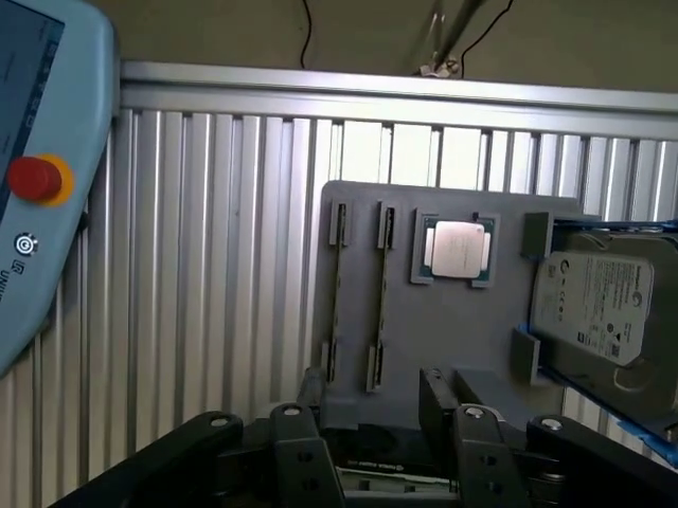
- the hard drive located at (599, 307)/the processor located at (458, 251) farther from lens: the processor
- the ram located at (380, 297) distance from viewpoint: 0.333m
- closest between the surface at (599, 305) and the grey fixture located at (466, 339): the surface at (599, 305)
- range to the surface at (513, 330): 0.334m
